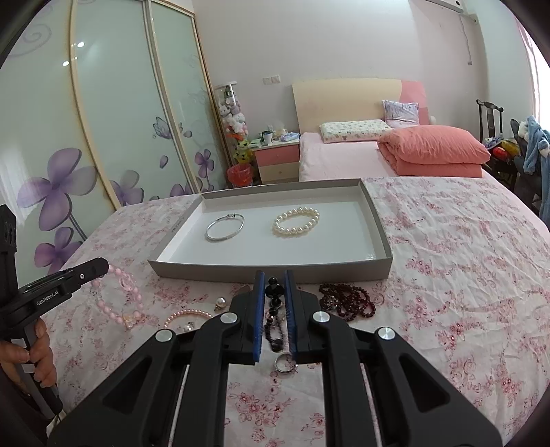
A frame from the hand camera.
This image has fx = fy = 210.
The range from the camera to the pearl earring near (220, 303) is 22.7 cm.
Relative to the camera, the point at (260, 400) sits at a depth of 13.5 cm.
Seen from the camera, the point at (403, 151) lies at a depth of 94.3 cm.
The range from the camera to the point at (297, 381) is 14.6 cm.
